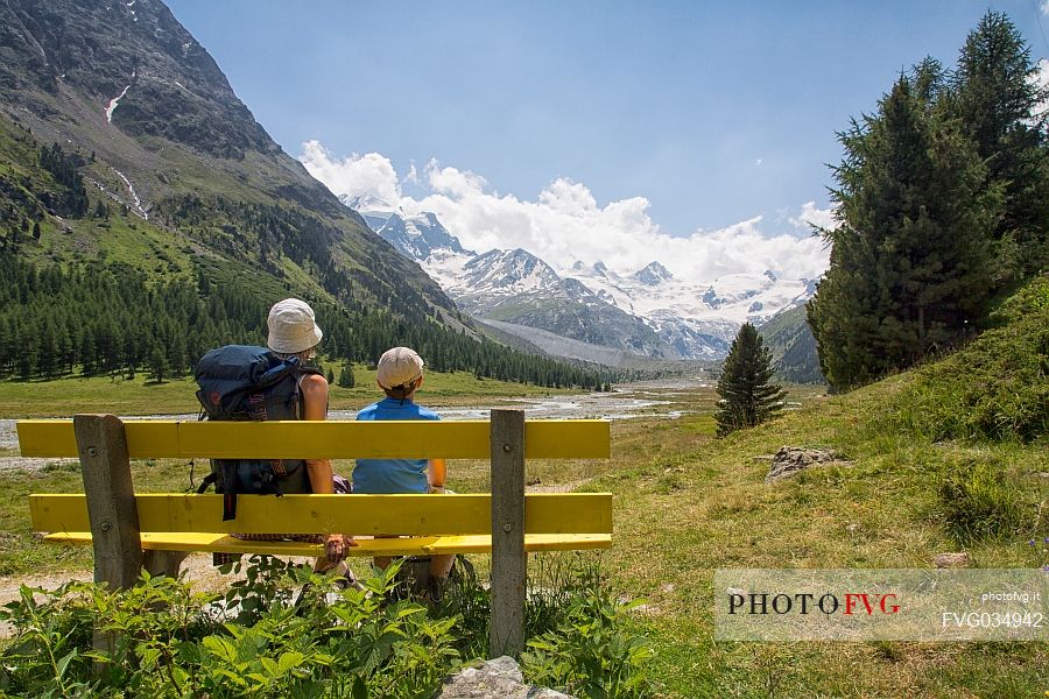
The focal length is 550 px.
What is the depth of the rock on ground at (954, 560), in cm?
493.0
